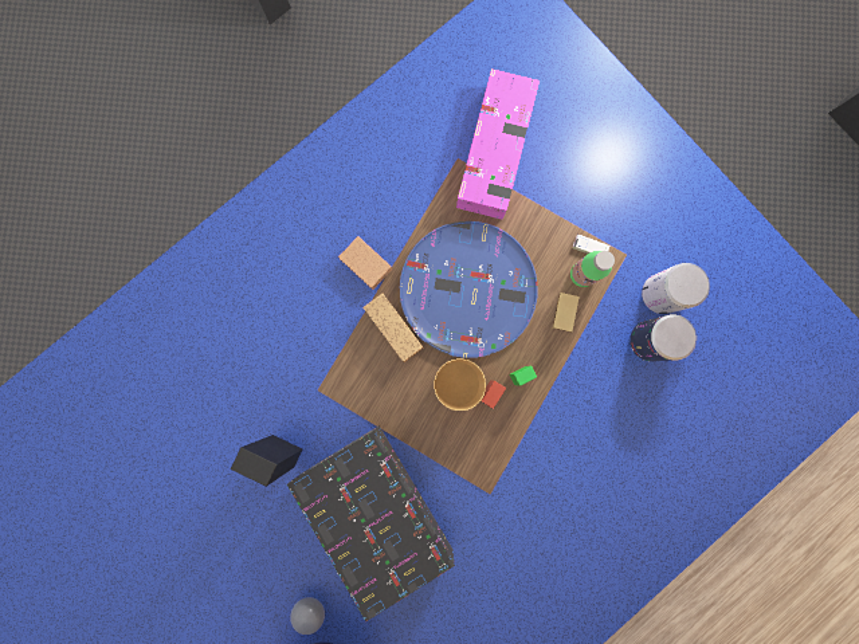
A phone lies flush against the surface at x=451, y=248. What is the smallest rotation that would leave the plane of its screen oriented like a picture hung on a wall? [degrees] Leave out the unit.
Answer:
89
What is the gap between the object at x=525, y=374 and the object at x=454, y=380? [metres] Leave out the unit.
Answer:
0.052
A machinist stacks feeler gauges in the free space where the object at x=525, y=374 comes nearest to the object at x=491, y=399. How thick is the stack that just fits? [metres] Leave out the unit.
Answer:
0.022
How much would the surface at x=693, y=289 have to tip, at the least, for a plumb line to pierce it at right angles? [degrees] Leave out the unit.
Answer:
0
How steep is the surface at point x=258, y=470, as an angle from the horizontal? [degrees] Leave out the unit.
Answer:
0
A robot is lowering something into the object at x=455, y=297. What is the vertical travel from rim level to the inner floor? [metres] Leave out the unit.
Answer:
0.013
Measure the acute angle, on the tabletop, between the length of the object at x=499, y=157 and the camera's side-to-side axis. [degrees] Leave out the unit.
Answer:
75
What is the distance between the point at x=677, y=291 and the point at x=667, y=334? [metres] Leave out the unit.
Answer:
0.072
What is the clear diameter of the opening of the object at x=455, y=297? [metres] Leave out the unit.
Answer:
0.242
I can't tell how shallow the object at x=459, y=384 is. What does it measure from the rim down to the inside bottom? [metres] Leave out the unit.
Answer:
0.092
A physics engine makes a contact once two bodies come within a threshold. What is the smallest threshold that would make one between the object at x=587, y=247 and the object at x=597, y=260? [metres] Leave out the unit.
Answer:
0.014
